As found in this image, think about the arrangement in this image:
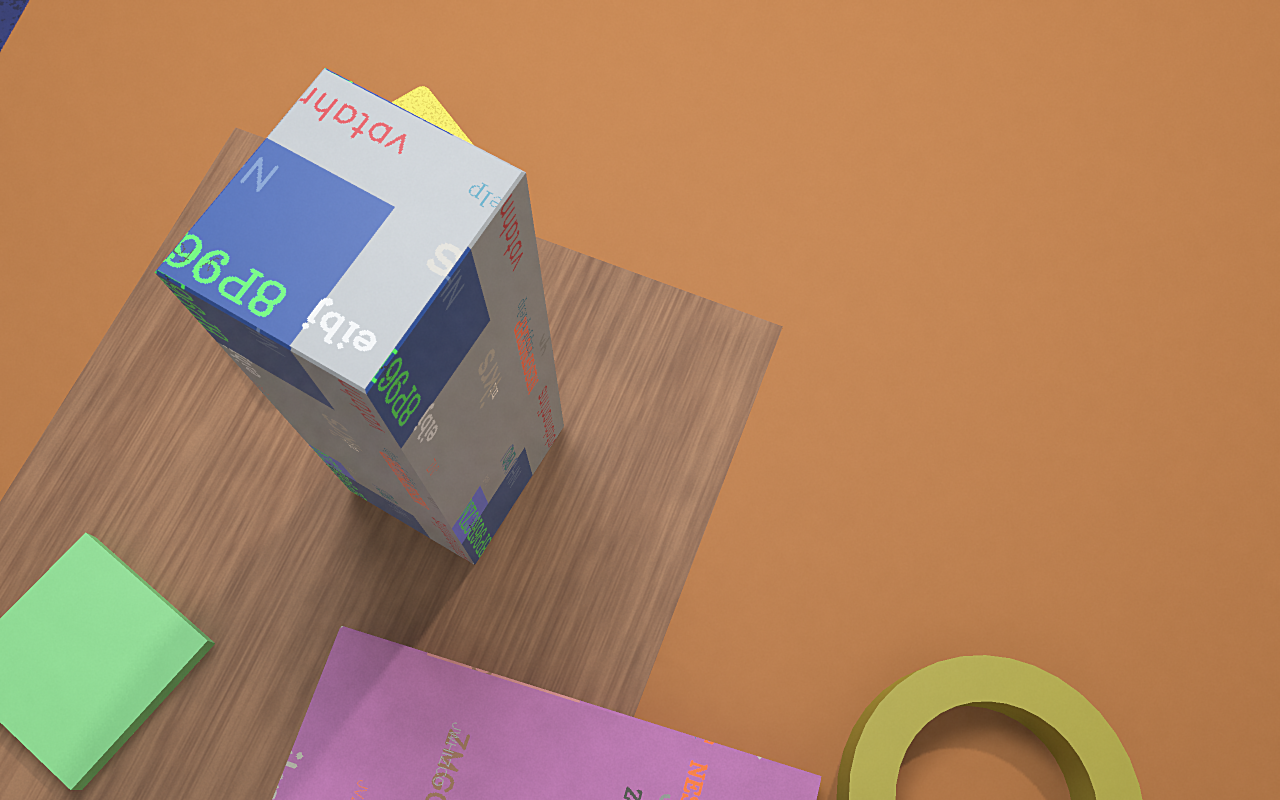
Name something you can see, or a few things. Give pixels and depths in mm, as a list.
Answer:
- tile [89,660]: 422 mm

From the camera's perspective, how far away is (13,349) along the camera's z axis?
47.8 cm

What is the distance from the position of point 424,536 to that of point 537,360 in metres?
0.118

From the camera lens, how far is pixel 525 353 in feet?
1.176

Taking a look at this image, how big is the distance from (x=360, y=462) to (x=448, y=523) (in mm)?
38

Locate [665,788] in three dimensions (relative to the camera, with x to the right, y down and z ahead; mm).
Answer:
(10, 148, 403)

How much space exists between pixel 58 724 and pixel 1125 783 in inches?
16.18

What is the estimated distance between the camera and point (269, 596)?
441 millimetres

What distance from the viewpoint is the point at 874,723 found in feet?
1.330

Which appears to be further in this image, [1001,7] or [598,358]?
[1001,7]

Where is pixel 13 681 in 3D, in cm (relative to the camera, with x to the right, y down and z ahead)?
(-24.8, 11.1, 41.9)

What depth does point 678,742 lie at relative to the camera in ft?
1.340

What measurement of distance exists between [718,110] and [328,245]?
30.6 cm

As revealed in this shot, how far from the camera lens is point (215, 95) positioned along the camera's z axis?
527mm

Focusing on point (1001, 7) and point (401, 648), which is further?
point (1001, 7)

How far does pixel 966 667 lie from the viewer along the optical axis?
0.413 m

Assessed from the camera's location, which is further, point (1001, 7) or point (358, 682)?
point (1001, 7)

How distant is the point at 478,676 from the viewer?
41.6 cm
